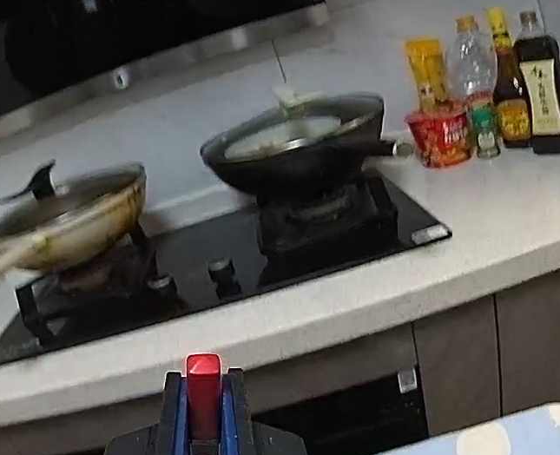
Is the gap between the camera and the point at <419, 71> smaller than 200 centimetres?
yes
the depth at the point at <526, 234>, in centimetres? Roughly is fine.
around 68 centimetres
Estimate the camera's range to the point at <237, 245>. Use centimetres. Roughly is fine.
around 94 centimetres
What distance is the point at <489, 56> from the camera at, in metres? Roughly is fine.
around 1.05 metres
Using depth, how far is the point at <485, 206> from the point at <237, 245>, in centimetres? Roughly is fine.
around 43 centimetres
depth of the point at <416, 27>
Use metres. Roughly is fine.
around 1.12 metres
